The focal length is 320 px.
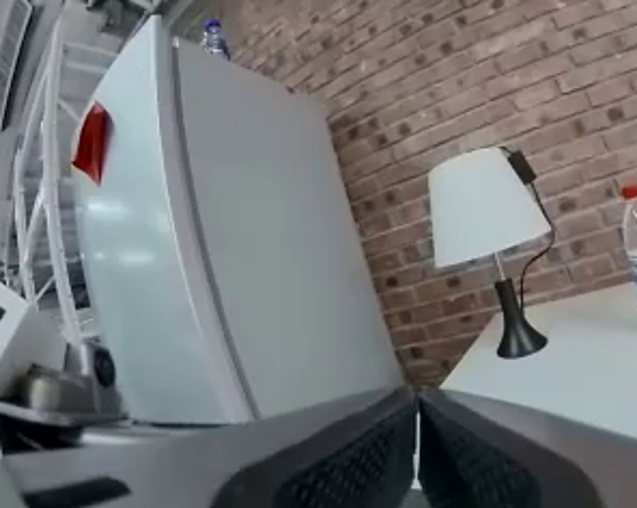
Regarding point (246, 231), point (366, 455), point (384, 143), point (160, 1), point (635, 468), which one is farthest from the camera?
point (160, 1)

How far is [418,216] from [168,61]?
70.0cm

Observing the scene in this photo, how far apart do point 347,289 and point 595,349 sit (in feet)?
1.87

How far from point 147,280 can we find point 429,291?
2.263 ft

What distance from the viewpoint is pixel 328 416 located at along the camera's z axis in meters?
0.09

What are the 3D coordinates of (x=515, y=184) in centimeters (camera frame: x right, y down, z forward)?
(30.7, -11.0, 43.8)

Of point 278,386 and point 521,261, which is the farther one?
point 521,261

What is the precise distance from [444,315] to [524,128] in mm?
565

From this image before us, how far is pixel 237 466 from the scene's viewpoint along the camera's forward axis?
69 mm

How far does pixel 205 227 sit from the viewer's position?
549 millimetres

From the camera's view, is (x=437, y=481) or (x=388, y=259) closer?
(x=437, y=481)

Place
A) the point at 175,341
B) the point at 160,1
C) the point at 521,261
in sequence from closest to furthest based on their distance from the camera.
the point at 175,341 → the point at 521,261 → the point at 160,1

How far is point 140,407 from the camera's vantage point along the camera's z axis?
2.292ft

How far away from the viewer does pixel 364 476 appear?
84mm

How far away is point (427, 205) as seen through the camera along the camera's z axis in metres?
0.86

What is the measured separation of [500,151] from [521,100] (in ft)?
1.18

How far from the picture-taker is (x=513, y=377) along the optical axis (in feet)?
1.39

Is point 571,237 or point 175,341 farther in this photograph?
point 571,237

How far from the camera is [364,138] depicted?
953 mm

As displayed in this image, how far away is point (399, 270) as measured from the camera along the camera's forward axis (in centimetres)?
93.8

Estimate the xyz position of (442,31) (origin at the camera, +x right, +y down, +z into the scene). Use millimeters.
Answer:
(319, -644, 754)

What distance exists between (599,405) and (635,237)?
0.24 metres

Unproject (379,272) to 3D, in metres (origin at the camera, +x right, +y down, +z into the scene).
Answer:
(0.183, 0.057, 0.978)
